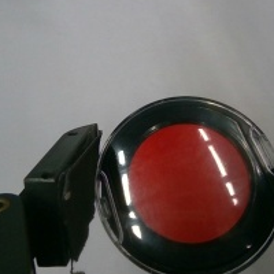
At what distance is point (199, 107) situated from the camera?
88 mm

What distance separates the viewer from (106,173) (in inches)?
3.35

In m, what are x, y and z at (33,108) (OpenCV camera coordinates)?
(-0.067, -0.018, 0.199)

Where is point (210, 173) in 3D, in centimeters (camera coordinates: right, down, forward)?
(2.0, 1.0, 7.9)

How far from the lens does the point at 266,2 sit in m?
0.224

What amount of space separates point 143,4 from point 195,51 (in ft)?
0.190

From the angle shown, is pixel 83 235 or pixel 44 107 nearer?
pixel 83 235

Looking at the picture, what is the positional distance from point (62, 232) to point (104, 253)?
102mm

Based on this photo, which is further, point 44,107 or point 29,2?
point 29,2

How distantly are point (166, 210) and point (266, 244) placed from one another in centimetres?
2.6

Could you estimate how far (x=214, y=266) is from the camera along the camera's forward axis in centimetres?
7.1

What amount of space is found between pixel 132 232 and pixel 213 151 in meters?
0.031

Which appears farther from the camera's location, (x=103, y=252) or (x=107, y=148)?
(x=103, y=252)

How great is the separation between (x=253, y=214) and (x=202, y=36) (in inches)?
6.64

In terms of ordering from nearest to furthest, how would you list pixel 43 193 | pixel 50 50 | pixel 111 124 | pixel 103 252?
pixel 43 193 < pixel 103 252 < pixel 111 124 < pixel 50 50

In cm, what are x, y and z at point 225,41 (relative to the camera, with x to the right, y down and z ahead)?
(6.5, -6.9, 21.1)

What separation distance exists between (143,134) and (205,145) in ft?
0.059

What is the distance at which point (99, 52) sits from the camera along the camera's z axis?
21.2 cm

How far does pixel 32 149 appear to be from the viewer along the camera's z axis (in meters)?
0.188

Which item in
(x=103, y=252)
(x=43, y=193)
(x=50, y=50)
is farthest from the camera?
(x=50, y=50)

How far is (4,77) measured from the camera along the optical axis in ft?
0.684

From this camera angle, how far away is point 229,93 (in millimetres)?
195

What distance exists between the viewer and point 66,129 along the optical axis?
192mm
